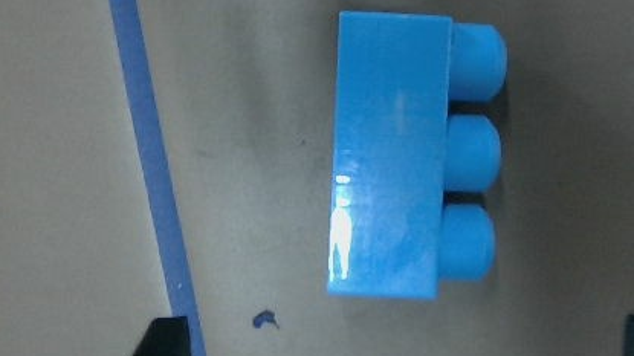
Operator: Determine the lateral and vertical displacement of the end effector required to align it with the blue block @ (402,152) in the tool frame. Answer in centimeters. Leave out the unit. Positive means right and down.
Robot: 0.2, -2.5
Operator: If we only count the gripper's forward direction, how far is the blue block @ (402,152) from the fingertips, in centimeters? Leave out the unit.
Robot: 7.0
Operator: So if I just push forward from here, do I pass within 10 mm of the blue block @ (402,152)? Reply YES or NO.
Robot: NO
